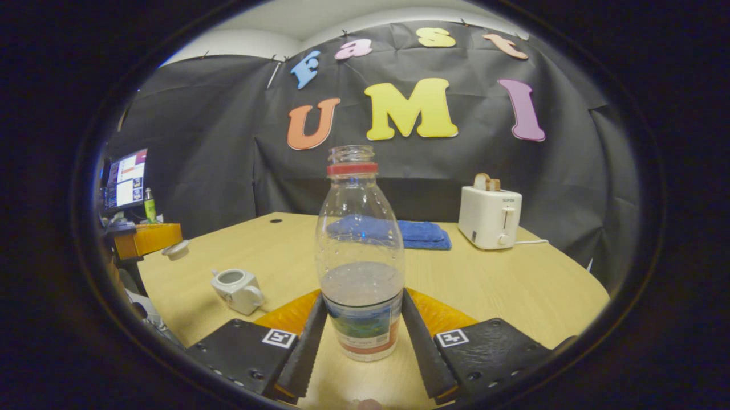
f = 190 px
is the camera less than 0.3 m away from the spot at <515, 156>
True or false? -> False
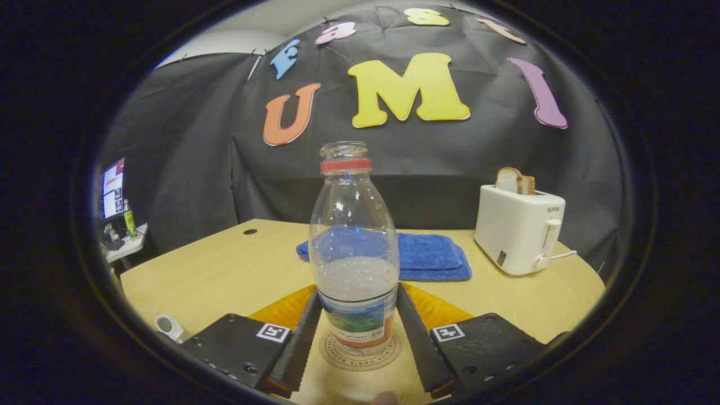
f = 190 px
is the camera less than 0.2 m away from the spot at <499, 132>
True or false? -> False
